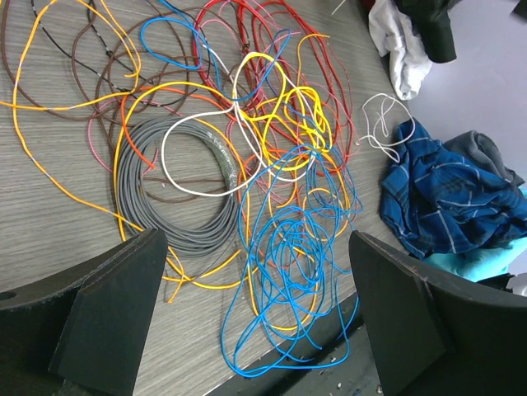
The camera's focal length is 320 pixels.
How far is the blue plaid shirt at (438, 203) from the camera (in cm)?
53.2
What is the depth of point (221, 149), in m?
0.31
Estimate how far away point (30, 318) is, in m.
0.06
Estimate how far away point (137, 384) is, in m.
0.22
